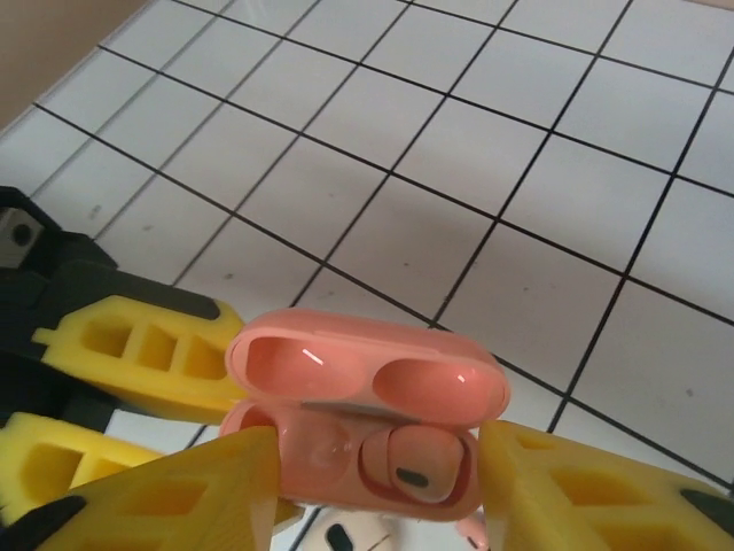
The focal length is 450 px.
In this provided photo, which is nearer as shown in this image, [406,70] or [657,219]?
[657,219]

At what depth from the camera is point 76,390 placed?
0.387 ft

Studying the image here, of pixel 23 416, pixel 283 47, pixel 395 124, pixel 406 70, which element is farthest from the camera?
pixel 283 47

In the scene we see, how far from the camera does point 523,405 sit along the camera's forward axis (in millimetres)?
296

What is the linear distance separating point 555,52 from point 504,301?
0.259 metres

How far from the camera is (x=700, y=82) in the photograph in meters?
0.384

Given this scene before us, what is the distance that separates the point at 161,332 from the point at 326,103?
1.226 ft

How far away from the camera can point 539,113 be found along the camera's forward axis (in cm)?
39.4

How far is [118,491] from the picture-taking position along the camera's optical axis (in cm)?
6.5

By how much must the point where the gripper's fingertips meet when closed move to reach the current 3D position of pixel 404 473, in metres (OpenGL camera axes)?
(0.006, -0.006, -0.002)

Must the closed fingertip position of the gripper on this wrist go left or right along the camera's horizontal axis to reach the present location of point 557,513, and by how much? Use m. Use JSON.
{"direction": "right", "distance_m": 0.023}

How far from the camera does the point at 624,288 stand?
1.045 feet

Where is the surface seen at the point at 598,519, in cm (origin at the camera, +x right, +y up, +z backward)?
(2.9, -3.0, -5.6)

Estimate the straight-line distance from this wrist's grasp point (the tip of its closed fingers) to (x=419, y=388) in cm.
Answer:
1.6

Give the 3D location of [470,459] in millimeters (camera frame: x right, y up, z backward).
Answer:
(23, -40, -101)

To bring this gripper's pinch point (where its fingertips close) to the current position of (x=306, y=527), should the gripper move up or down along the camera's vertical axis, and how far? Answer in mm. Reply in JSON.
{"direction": "down", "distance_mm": 122}

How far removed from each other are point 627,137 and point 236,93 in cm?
36.7

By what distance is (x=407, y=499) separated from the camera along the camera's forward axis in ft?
0.316

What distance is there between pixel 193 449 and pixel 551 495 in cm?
5.8

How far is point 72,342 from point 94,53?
56.8 cm

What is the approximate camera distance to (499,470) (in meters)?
0.079

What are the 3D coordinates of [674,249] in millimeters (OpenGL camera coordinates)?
(223, 22, -325)

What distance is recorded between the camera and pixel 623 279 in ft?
1.055

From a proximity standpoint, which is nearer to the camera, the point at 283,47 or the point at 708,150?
the point at 708,150

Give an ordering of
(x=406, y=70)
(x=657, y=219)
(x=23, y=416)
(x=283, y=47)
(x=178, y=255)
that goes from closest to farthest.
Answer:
(x=23, y=416) < (x=657, y=219) < (x=178, y=255) < (x=406, y=70) < (x=283, y=47)

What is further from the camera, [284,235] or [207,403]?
[284,235]

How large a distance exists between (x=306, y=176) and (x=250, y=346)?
328mm
